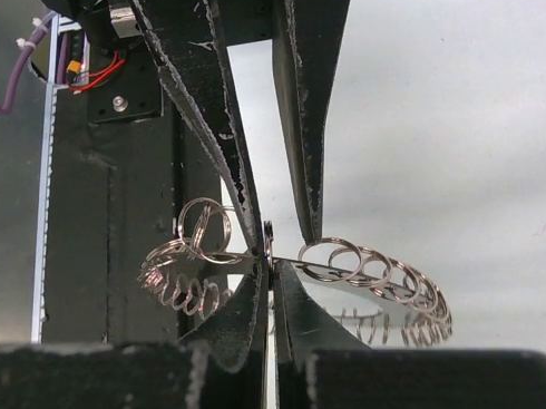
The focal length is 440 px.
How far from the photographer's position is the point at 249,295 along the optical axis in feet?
0.351

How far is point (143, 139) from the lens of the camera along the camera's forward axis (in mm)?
402

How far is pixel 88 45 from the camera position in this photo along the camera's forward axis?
0.446m

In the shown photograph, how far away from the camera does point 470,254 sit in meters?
0.336

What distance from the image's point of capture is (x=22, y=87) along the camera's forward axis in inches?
17.32

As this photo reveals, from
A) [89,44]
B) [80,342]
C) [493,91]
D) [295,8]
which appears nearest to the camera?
[295,8]

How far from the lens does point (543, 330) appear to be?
0.313m

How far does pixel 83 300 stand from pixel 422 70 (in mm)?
356

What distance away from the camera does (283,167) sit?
0.380 metres

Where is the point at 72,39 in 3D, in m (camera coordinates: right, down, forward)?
(-0.206, -0.170, 0.453)

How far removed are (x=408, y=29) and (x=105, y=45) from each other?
0.285 meters

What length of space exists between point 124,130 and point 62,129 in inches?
2.46

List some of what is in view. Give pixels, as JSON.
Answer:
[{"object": "keyring", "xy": [382, 272]}]

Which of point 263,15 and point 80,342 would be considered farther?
point 80,342

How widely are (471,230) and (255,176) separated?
0.182 m

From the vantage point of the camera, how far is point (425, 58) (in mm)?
395

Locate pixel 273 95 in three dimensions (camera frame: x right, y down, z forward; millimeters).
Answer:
(1, -100, 404)

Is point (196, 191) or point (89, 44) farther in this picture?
point (89, 44)
